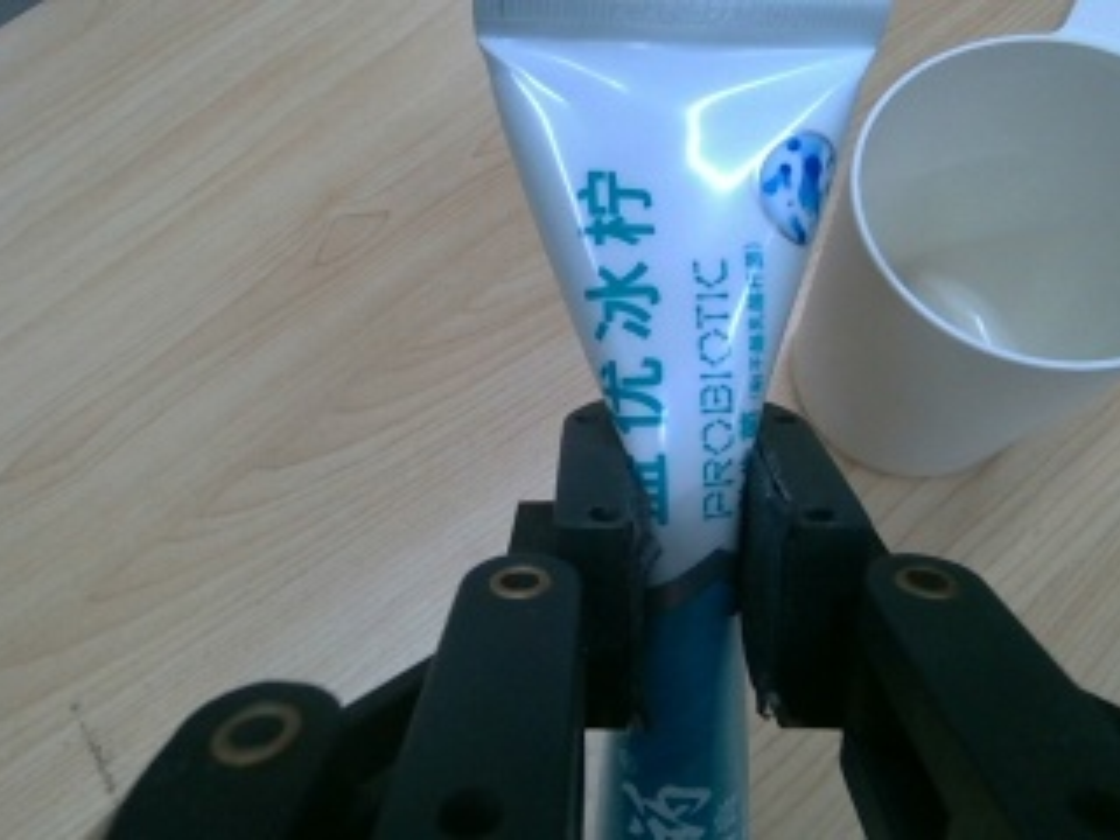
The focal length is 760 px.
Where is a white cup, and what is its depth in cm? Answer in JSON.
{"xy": [1037, 257], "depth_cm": 21.0}
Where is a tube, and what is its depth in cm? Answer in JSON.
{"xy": [670, 99], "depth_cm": 7.6}
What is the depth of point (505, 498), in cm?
23.6
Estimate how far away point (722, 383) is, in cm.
8.3
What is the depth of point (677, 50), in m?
0.075
